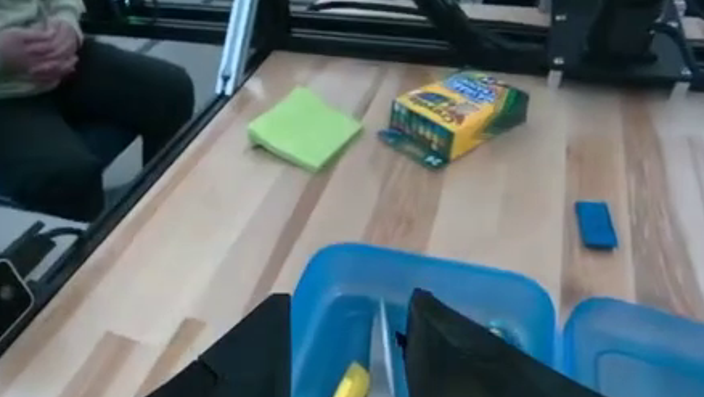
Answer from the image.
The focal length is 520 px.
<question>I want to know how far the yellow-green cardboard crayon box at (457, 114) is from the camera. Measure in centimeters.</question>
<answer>Roughly 44.5cm from the viewpoint.</answer>
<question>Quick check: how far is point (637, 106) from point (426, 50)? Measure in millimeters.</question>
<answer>I'd say 208mm.</answer>
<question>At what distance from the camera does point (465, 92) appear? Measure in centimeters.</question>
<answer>Roughly 47.3cm.</answer>
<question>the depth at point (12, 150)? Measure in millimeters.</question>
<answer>I'd estimate 945mm.</answer>
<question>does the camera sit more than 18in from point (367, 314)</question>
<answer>No.</answer>
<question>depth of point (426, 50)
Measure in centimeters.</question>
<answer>Depth: 58.0cm.</answer>
